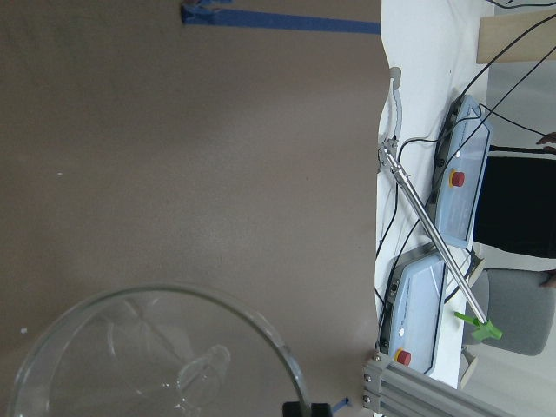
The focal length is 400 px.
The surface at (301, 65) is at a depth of 12 inches.
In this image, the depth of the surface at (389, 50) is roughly 23 inches.
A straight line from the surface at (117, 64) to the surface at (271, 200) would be 6 inches long.
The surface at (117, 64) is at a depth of 8 inches.
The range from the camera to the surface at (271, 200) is 12 inches.
